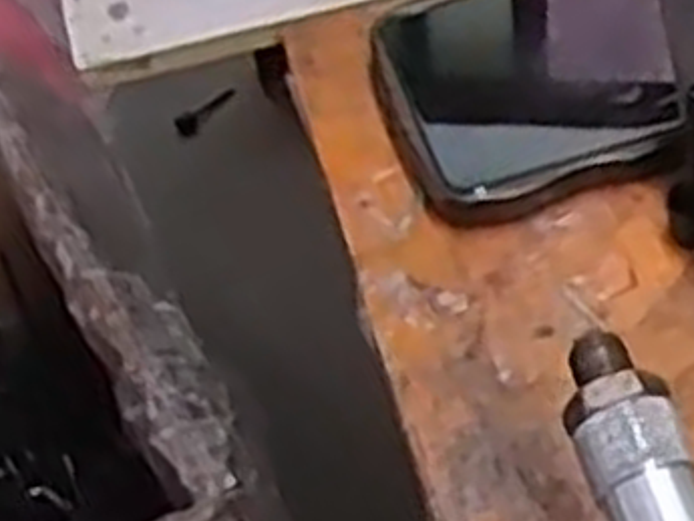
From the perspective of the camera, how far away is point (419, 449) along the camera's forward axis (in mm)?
402

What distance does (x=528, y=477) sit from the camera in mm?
393

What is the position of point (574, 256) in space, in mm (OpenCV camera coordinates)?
(64, -1, 425)

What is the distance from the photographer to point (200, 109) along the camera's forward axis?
53.27 inches

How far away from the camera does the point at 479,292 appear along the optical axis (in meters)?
0.425

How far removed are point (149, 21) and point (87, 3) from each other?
26mm

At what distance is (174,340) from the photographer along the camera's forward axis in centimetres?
76.0

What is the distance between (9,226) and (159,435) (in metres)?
0.272

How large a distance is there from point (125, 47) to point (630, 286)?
0.593 feet

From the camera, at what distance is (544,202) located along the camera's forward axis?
0.434 metres

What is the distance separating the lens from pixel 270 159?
4.501ft

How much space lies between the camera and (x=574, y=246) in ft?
1.398

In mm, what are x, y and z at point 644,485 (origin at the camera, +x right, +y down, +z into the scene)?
(62, 47, 310)

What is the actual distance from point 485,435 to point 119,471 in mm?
552

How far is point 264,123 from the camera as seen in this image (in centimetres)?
136.3

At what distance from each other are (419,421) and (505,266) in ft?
0.176

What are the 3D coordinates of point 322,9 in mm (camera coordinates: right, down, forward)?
(-8, -81, 492)

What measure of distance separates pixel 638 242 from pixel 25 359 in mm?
656
